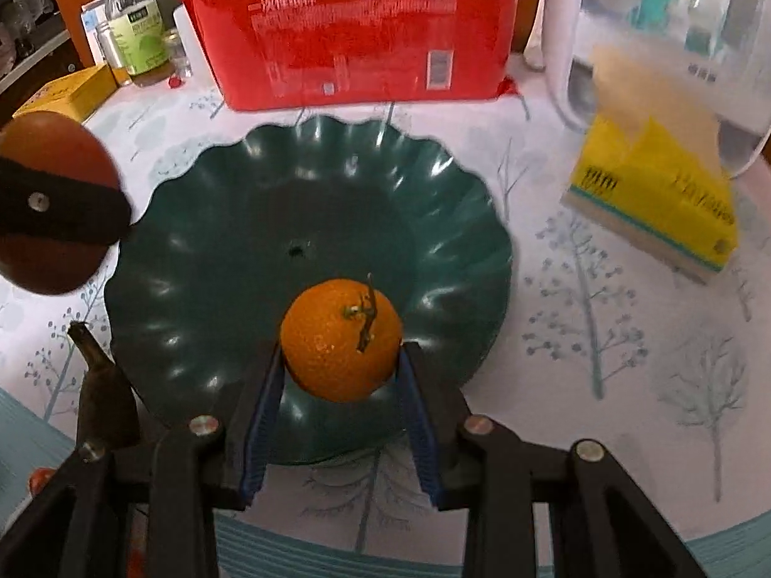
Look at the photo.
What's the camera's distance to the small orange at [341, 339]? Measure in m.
0.106
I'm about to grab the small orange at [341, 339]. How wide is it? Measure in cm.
3.8
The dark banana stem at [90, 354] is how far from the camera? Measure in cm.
15.7
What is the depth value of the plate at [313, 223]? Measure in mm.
246
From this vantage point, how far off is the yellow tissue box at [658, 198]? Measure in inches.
7.0
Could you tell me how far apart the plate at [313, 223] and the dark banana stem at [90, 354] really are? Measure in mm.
156
